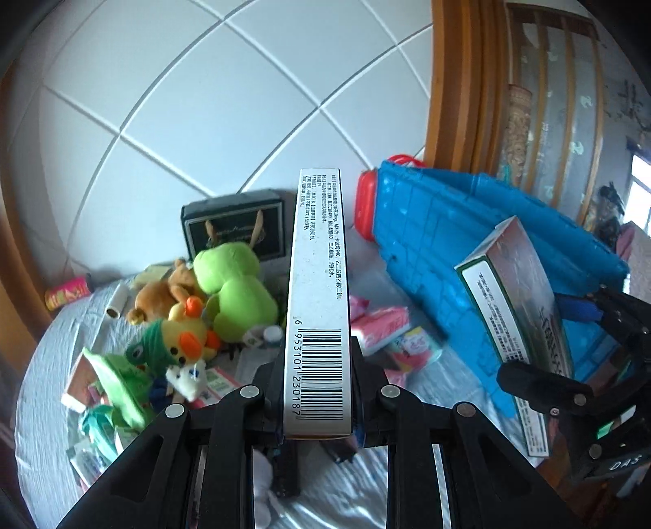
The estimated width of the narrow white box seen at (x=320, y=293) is 2.3 centimeters.
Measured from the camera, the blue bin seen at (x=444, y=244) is 39.1 centimeters away.
